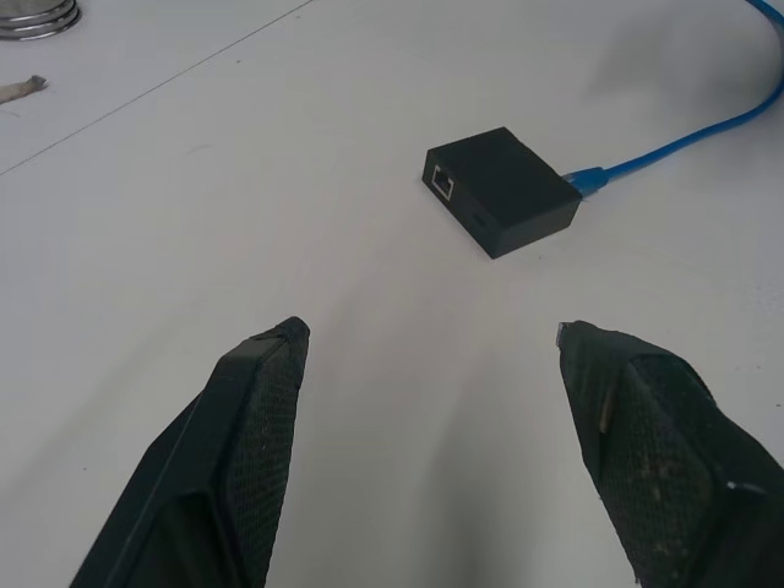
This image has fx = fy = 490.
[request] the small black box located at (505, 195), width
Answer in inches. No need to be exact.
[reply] 2in
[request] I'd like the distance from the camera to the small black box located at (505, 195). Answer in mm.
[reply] 201mm
